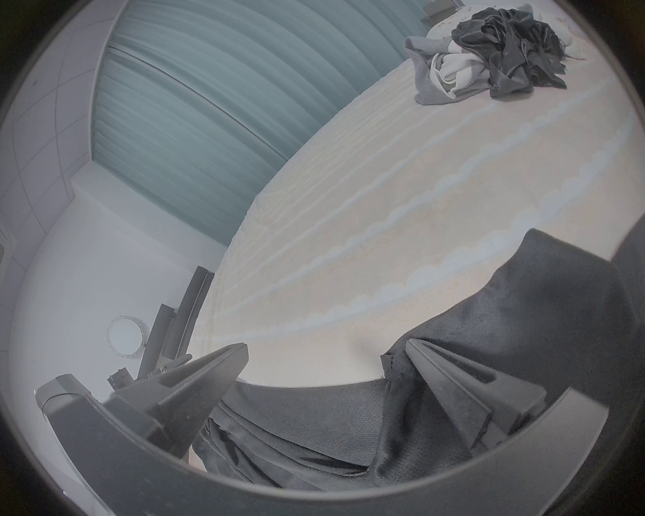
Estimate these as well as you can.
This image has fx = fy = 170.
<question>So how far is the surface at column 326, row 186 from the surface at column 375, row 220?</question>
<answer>approx. 18.3 centimeters</answer>
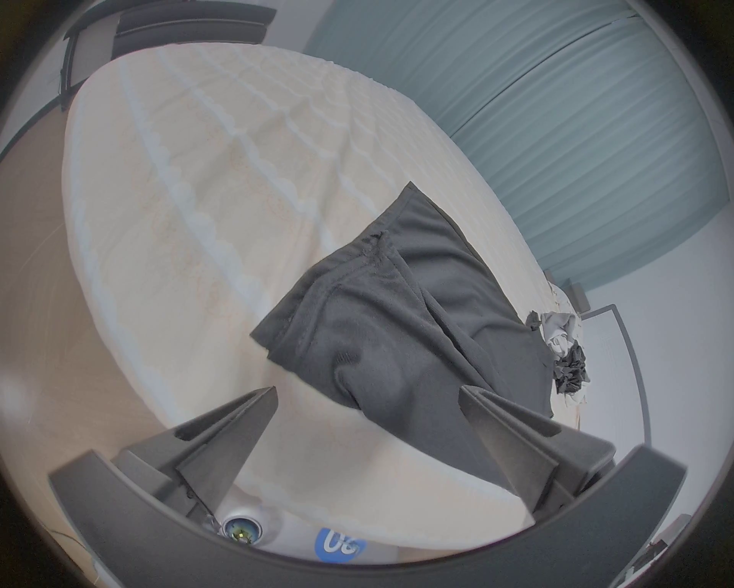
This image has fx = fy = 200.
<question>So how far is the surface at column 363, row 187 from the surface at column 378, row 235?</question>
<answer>approx. 7.3 centimeters</answer>
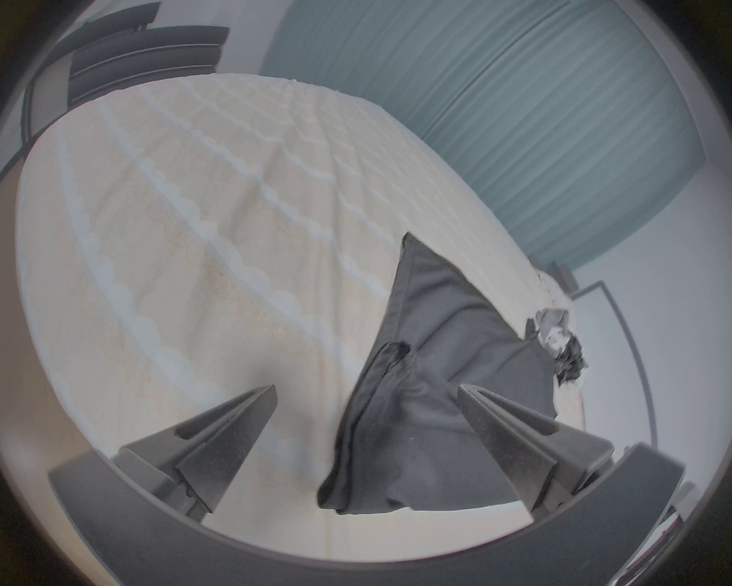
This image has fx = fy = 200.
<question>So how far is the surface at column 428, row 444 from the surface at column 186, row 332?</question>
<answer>approx. 18.7 centimeters</answer>
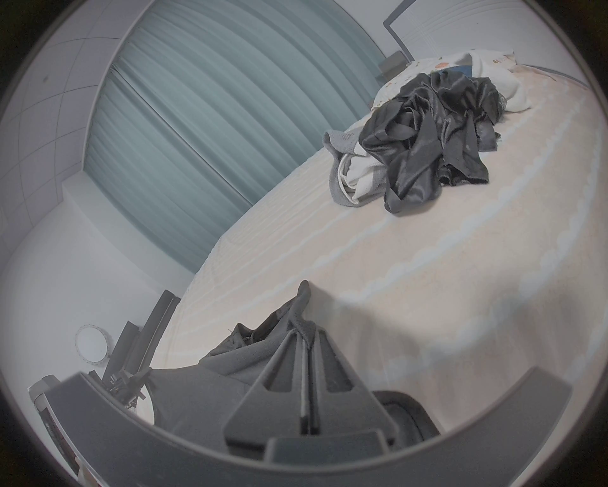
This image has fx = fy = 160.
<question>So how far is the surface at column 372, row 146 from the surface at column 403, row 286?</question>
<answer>approx. 17.1 centimeters</answer>
